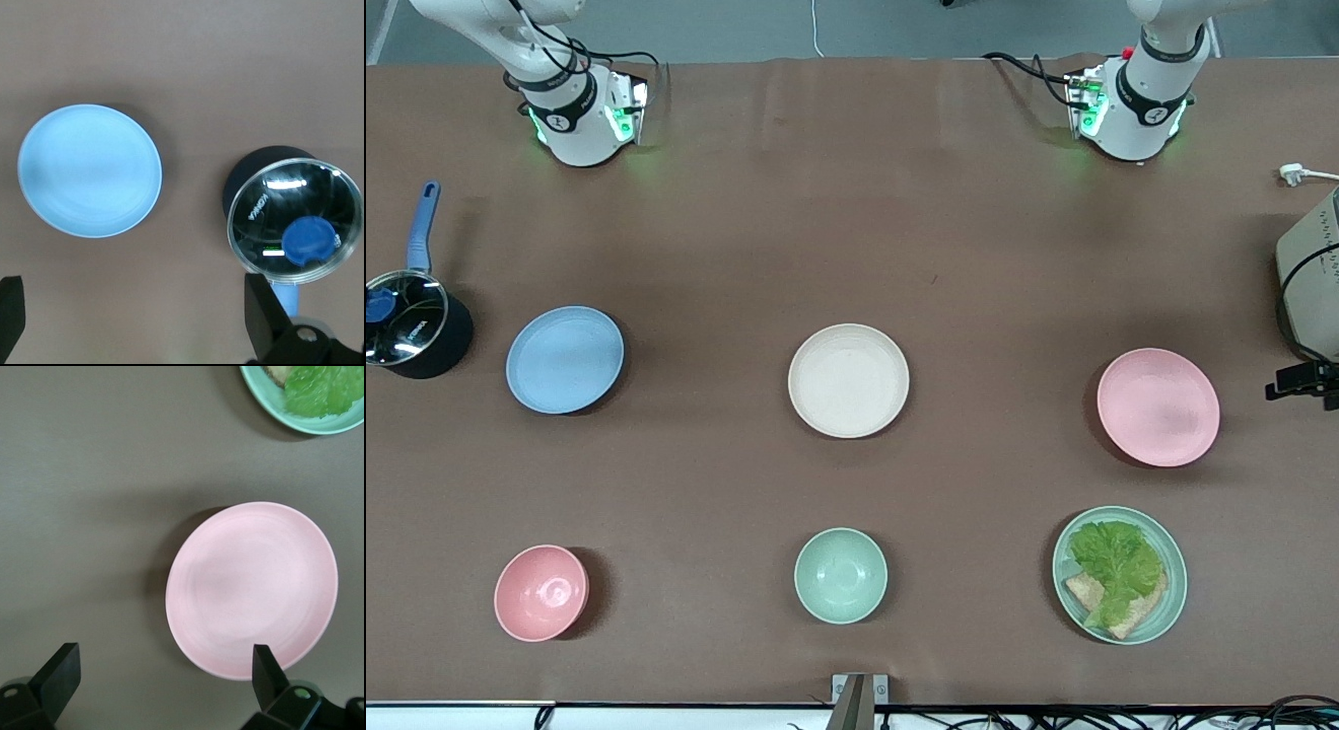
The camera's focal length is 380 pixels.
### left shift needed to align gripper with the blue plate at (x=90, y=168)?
Yes

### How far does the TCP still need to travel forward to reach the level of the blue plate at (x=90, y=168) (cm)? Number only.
37.7

